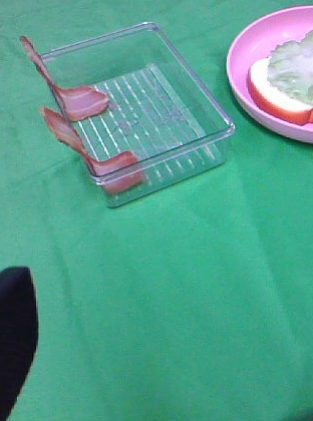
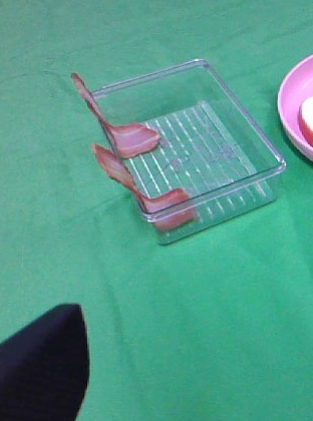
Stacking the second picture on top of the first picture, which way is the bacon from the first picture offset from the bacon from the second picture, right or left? left
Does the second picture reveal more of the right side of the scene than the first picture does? no
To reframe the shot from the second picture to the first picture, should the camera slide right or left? right
